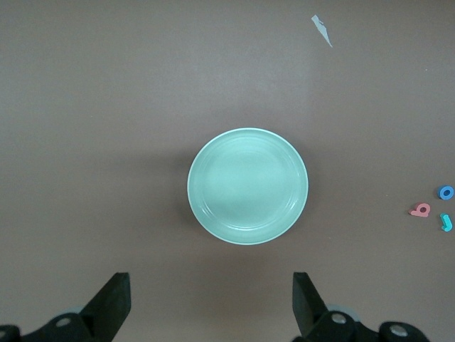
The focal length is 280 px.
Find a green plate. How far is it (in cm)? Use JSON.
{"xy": [249, 178], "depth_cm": 46.7}
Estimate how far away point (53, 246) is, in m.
0.49
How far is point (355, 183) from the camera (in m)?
0.48
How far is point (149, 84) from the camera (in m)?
0.43
